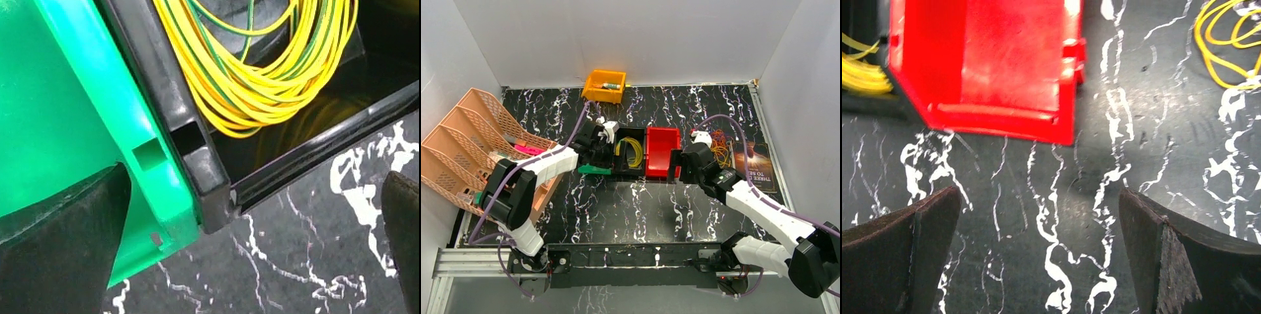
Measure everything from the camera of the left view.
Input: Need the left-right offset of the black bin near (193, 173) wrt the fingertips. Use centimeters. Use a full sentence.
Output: With respect to the gripper tips, the lateral displacement of the black bin near (193, 173) is 1.5 cm left.
